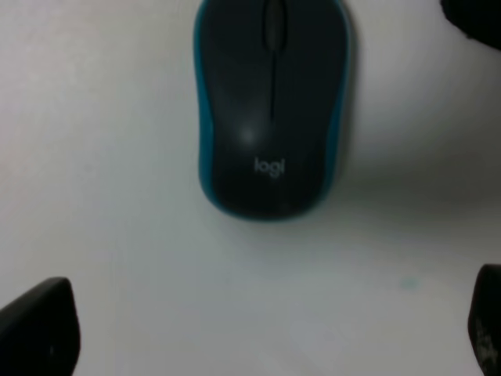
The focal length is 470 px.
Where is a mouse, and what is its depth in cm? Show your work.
Position in the image: (272, 58)
Endpoints: (199, 110), (342, 110)
Apparent span = 342 - 199 = 143 px
Actual span ≈ 5.3 cm
Distance from the camera = focal length × actual span / apparent span = 470 × 5.3 / 143 = 17.4 cm
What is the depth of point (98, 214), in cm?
22.0
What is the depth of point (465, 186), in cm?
21.8
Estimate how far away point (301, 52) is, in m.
0.170
